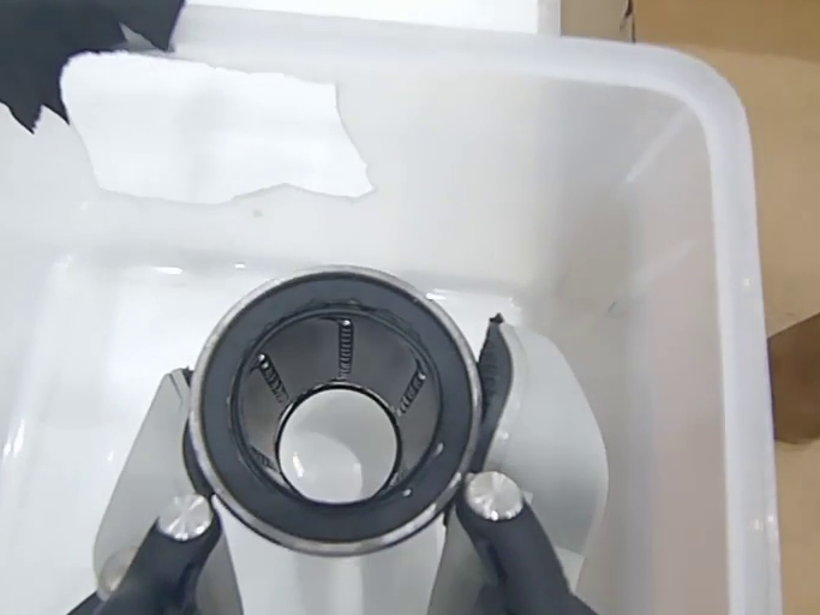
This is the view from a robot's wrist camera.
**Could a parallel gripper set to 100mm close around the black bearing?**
Yep

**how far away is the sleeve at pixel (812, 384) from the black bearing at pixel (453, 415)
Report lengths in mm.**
126mm

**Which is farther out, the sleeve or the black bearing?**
The sleeve

